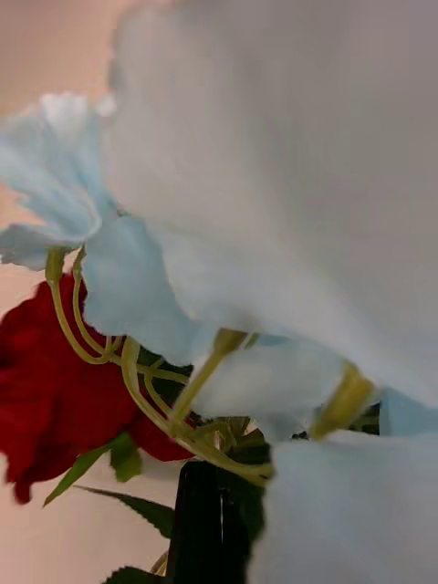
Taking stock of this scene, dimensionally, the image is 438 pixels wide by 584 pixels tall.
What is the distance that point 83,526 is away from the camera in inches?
8.47

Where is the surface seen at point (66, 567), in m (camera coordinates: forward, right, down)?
(0.227, -0.095, 0.176)

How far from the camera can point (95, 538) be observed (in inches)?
8.54

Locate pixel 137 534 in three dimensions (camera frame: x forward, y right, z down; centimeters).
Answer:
(21.2, -4.6, 14.4)

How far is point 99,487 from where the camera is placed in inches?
8.06

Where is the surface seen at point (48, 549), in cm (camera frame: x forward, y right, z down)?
(22.5, -10.5, 16.3)

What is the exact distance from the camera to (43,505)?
21.3cm

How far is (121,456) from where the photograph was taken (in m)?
0.20

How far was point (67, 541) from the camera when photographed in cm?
22.1

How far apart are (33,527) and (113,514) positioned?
5.7 centimetres

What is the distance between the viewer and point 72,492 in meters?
0.21

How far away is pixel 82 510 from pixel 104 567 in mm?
46

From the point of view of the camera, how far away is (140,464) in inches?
7.70

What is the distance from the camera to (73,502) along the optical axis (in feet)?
0.69
